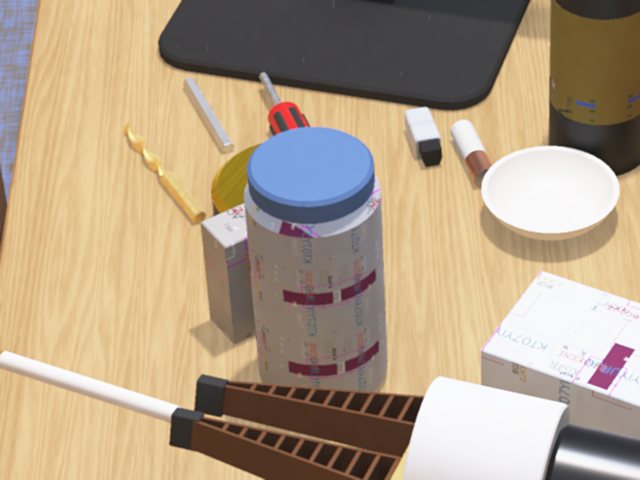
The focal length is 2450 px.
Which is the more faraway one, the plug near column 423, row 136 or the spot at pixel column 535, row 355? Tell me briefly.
The plug near column 423, row 136.
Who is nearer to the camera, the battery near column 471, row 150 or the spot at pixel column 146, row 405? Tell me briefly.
The spot at pixel column 146, row 405 is closer to the camera.
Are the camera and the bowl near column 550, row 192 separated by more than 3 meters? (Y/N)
N.
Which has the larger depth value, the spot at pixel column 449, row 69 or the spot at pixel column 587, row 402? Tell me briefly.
That's the spot at pixel column 449, row 69.
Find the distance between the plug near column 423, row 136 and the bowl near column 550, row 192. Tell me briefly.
roughly 0.09 meters
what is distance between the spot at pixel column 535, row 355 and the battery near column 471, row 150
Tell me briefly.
Roughly 0.24 meters in a straight line.
